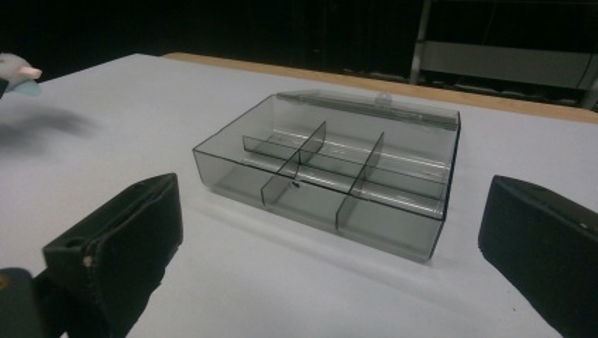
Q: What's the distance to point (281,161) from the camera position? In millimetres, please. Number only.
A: 293
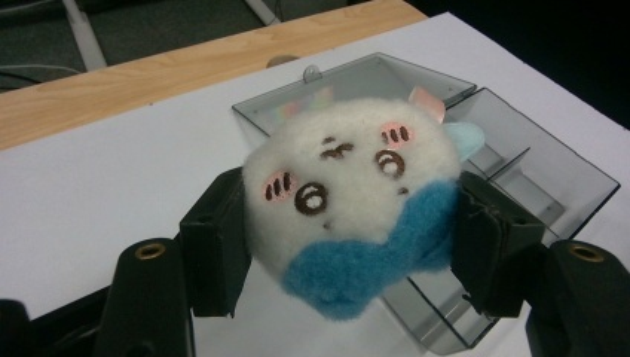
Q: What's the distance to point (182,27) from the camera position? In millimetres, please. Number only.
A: 1475
